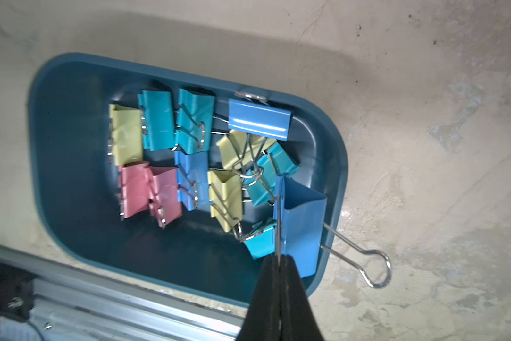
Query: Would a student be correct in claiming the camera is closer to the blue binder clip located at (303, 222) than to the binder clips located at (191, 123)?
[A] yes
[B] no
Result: A
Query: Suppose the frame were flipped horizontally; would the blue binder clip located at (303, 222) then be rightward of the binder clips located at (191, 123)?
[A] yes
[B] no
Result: B
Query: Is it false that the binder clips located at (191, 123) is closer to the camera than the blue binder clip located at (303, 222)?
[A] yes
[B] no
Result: A
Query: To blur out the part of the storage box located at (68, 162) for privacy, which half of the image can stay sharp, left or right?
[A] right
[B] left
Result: A
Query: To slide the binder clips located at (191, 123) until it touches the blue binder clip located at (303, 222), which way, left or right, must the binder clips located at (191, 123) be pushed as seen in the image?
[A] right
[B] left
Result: A
